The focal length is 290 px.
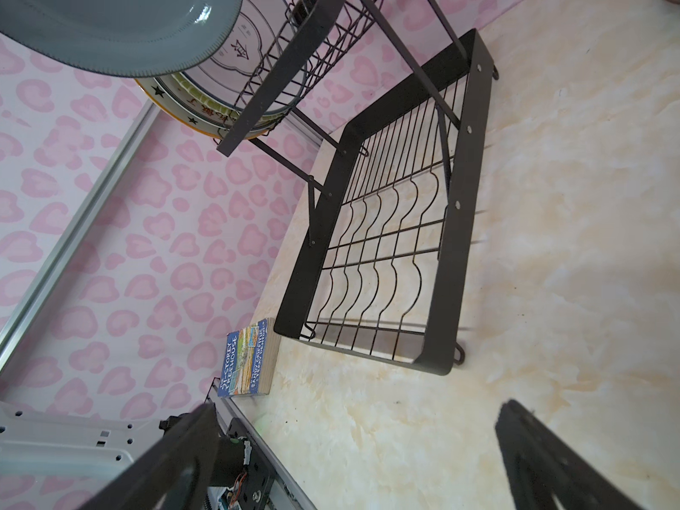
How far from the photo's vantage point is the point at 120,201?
678 mm

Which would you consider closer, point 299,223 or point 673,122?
point 673,122

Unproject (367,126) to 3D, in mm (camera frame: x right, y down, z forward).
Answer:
(55, -239, 568)

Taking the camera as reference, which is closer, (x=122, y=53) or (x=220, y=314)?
(x=122, y=53)

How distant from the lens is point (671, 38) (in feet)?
0.792

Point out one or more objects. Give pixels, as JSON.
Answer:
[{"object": "black wire dish rack", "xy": [461, 221]}]

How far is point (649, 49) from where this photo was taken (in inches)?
9.93

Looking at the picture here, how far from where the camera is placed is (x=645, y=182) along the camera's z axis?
0.704 ft

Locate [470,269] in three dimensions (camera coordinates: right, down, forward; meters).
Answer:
(0.143, 0.015, 0.306)

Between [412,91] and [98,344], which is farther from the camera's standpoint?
[98,344]

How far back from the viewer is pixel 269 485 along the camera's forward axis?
1.356ft

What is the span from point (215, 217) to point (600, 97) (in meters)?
0.787

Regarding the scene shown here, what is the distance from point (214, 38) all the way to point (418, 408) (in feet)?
1.309

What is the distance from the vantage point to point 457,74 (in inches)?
16.61

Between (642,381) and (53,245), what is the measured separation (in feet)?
2.964

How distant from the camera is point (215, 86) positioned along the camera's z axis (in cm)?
34.4

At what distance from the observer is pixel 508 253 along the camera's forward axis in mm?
280

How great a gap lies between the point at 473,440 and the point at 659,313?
0.161 metres
